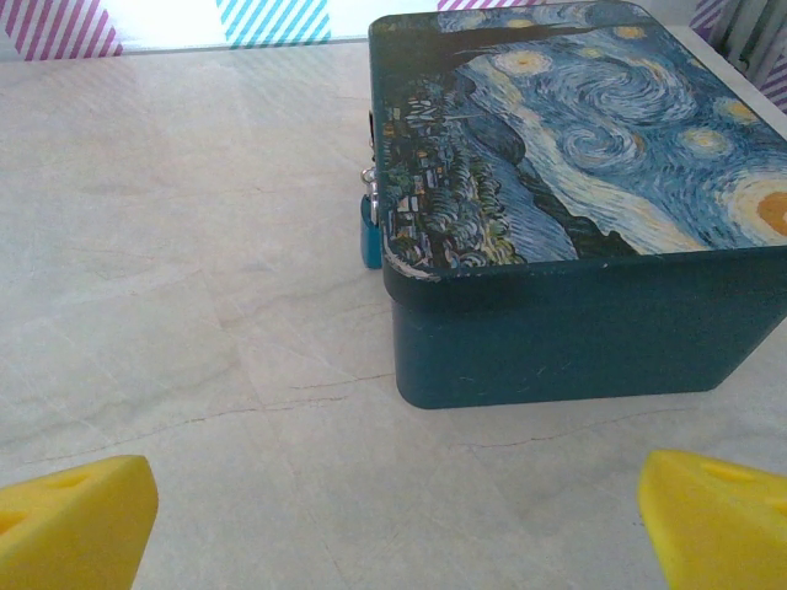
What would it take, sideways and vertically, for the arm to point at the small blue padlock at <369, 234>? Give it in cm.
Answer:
left 1.0 cm, up 0.2 cm
